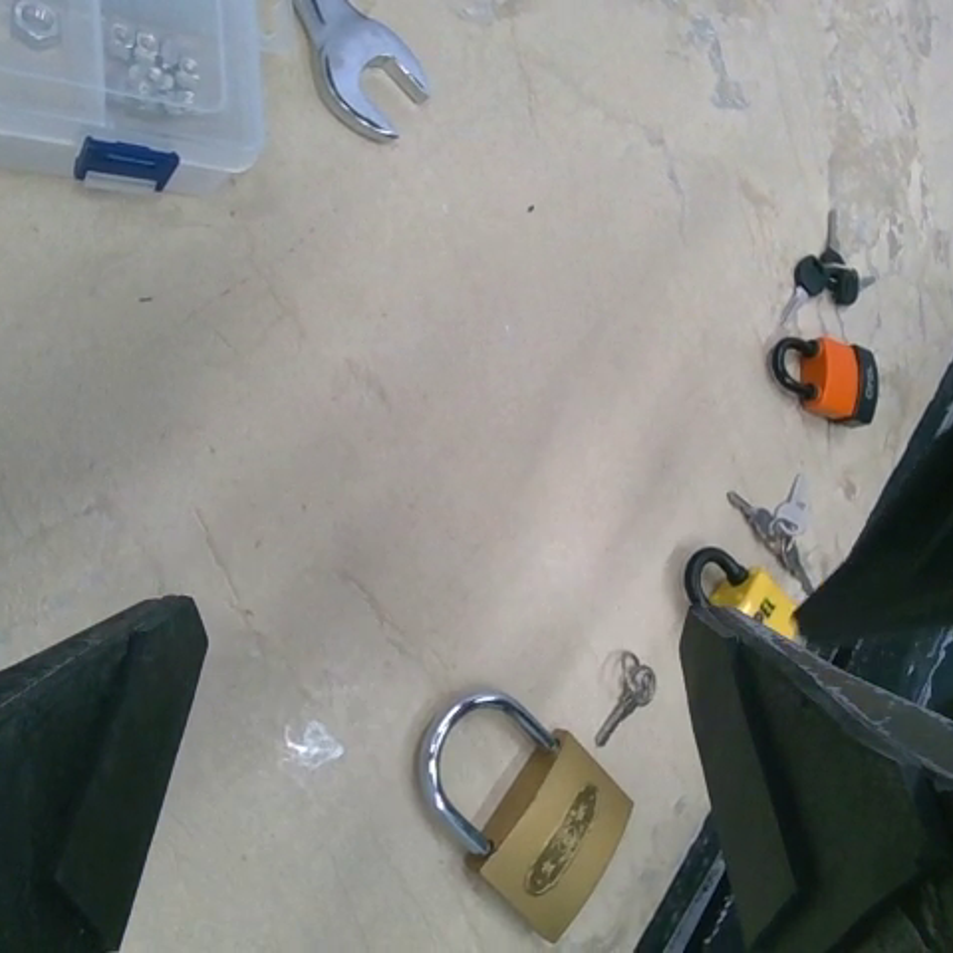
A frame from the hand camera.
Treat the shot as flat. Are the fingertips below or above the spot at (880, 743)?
above

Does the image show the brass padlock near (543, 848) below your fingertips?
yes

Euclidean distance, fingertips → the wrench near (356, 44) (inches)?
around 11.1 in

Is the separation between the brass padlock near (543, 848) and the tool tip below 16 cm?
no

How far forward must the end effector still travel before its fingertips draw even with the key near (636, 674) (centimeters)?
around 11.8 cm

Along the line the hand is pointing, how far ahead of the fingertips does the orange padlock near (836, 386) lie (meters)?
around 0.282 m

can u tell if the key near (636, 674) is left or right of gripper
right

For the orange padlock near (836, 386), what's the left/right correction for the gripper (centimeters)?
right 20.8 cm

